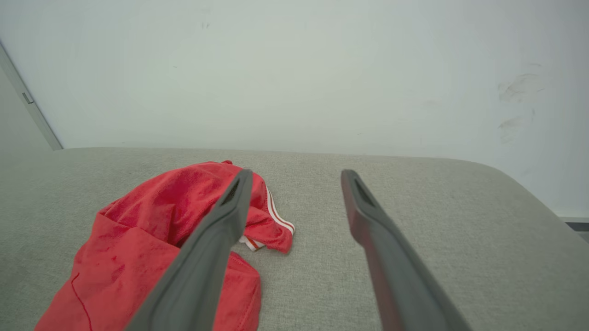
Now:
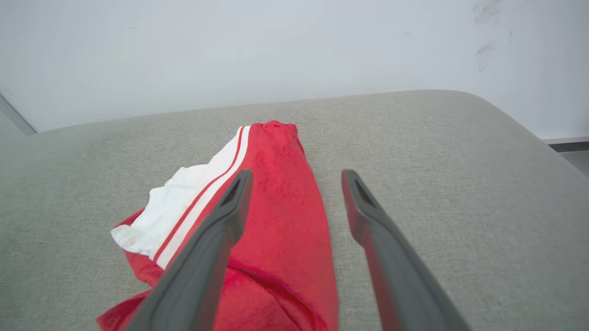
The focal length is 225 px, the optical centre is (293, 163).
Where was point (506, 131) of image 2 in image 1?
[536, 216]
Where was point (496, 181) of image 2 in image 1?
[530, 275]
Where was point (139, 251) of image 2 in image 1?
hidden
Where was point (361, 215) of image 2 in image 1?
on the gripper
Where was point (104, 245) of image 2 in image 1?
hidden
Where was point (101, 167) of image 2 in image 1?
hidden
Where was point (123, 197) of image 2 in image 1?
hidden
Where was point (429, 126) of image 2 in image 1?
[457, 202]
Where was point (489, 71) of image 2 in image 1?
[511, 145]
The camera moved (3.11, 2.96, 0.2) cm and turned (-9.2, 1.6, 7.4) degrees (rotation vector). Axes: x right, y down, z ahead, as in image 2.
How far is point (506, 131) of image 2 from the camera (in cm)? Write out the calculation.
Same point in image 1: (536, 216)
Lens distortion: too large to triangulate
Depth ≈ 31.4 cm
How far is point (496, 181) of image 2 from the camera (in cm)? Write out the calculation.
Same point in image 1: (530, 275)
Lens distortion: too large to triangulate
Depth ≈ 24.5 cm
